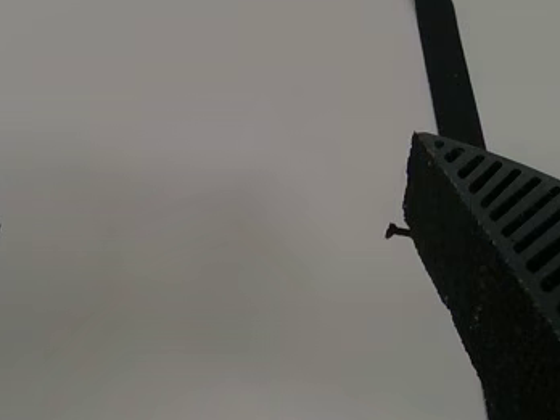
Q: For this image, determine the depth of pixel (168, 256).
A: The camera is 30.1 centimetres from pixel (168, 256).
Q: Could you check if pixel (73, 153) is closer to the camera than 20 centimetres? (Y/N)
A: N
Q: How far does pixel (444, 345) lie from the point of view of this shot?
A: It's roughly 28.7 centimetres from the lens.
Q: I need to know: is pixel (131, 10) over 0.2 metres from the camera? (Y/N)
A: Y
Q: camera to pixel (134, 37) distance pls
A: It's roughly 37.9 centimetres from the lens.
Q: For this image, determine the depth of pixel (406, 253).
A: The camera is 30.9 centimetres from pixel (406, 253).
